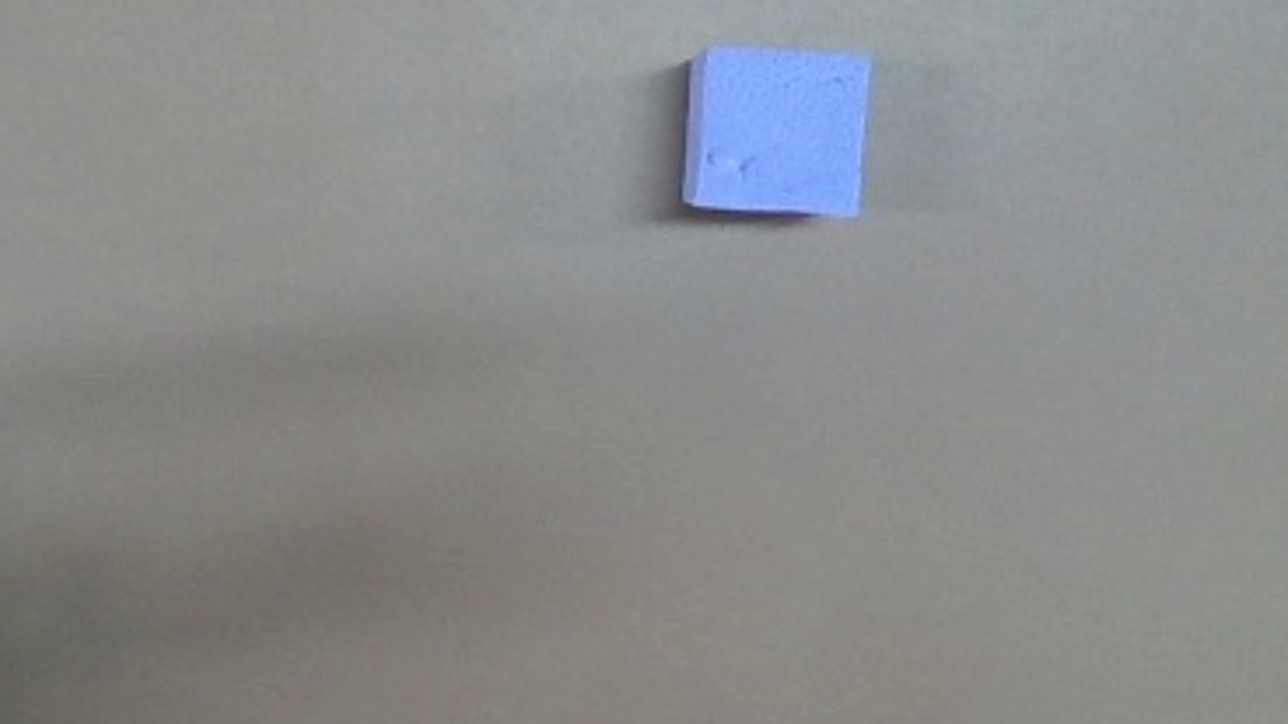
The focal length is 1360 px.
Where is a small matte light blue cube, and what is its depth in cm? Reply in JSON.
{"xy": [775, 117], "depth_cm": 49.8}
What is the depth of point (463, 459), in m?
0.579
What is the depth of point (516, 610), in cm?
58.7
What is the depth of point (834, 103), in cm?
49.6
